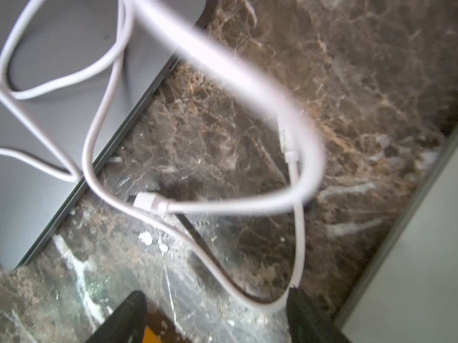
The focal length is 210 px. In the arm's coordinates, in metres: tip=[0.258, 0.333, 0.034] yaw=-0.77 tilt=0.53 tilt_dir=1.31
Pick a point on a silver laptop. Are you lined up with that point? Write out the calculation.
Silver laptop: pixel (19, 203)
Where the gripper would land: (228, 279)
Error right in the image: about -0.143 m
Error up in the image: about 0.037 m
Image right, in the arm's axes = (cos(yaw), sin(yaw)) = (cos(-0.77), sin(-0.77)) = (0.718, -0.696)
Image up, in the arm's axes = (-sin(yaw), cos(yaw)) = (0.696, 0.718)
Move = error right * image right + error up * image up = -0.143 * (0.718, -0.696) + 0.037 * (0.696, 0.718) = (-0.077, 0.126) m
Target = tip + move = (0.258, 0.333) + (-0.077, 0.126) = (0.181, 0.459) m
Distance to move = sqrt((-0.077)^2 + 0.126^2) = 0.148 m
Lined up (within 0.02 m)? 0.148 >= 0.02, so no
